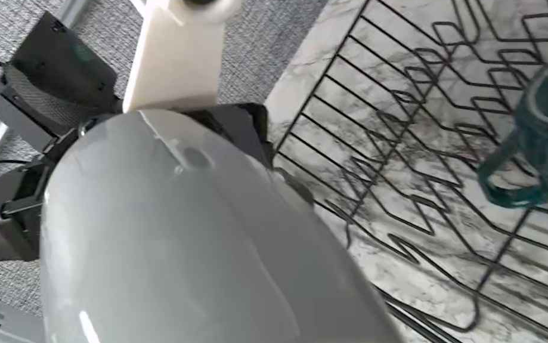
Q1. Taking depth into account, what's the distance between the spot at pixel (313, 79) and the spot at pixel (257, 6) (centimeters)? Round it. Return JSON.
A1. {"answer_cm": 21}

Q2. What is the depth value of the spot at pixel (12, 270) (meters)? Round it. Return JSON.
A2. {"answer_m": 0.69}

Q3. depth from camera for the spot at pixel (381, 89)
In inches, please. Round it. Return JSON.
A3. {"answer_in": 25}

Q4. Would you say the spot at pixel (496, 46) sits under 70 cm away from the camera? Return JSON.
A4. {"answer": true}

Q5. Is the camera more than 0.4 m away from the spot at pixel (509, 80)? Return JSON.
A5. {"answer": true}

